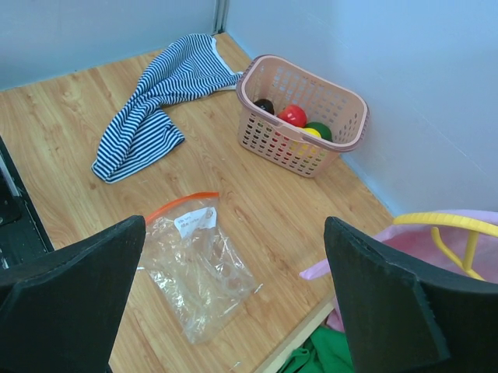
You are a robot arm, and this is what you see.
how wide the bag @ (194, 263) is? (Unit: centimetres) 16.9 centimetres
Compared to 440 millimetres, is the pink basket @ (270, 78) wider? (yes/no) No
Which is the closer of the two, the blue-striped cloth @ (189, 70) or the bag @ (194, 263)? The bag
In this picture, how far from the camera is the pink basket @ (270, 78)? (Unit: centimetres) 77.4 centimetres
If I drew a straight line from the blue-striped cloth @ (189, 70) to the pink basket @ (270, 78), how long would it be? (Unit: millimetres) 256 millimetres
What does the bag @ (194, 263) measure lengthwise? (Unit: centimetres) 27.8 centimetres
